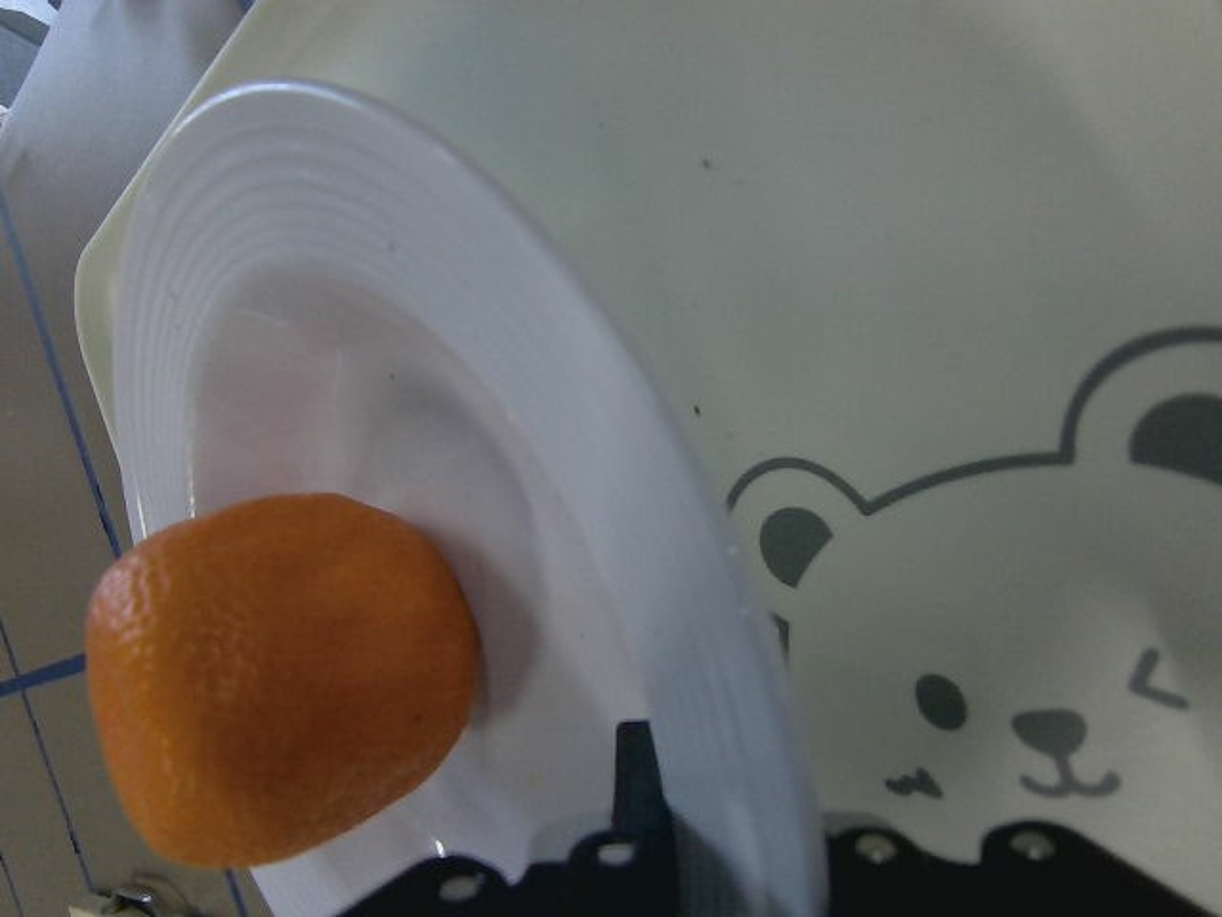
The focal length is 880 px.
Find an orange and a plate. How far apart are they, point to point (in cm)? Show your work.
Orange: at (281, 644), depth ≈ 14.9 cm
Plate: at (346, 319), depth ≈ 16.5 cm
Difference in the image plane ≈ 5.7 cm
Depth difference = 16.5 - 14.9 = 1.6 cm
Distance = √(difference in the image plane² + depth difference²) = √(5.7² + 1.6²) = 5.9 cm
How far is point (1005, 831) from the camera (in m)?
0.109
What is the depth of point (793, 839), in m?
0.103
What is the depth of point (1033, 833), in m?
0.107
